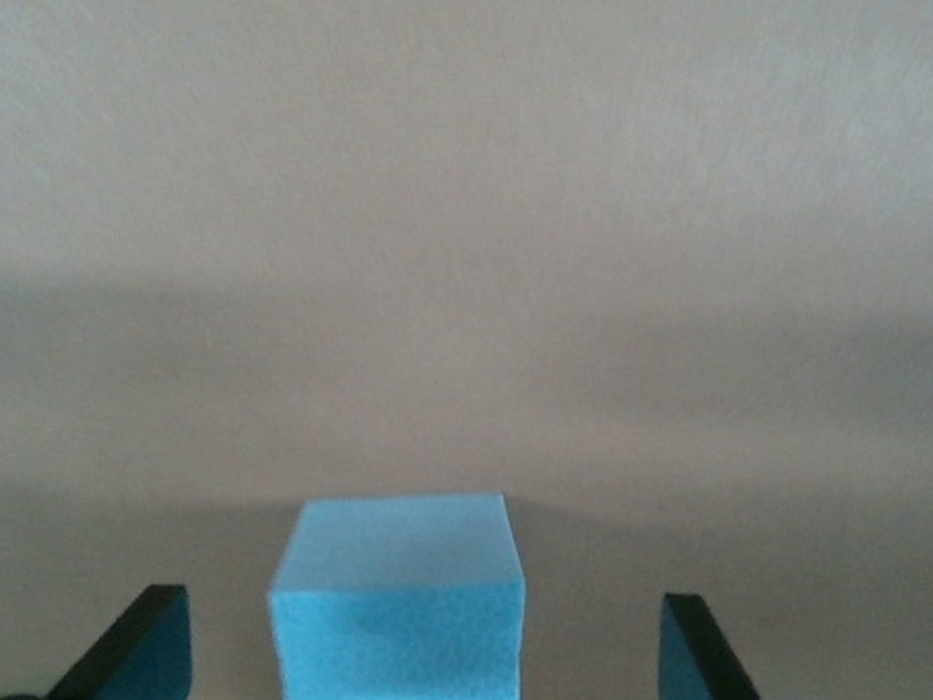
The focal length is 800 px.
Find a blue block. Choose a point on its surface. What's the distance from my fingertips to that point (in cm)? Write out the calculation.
Where the fingertips would meet: at (426, 639), depth: about 16.4 cm
Blue block: at (399, 657), depth: about 18.0 cm
Ahead = object depth - fingertip depth = 18.0 - 16.4 = 1.6 cm
Right of the fingertips: about -0.7 cm
Down from the fingertips: about 1.0 cm
Straight-line distance = sqrt(ahead^2 + right^2 + down^2) = sqrt(1.6^2 + (-0.7)^2 + 1.0^2) = 2.0 cm
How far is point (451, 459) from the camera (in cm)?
23.1
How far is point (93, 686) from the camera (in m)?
0.12
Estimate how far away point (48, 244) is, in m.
0.22
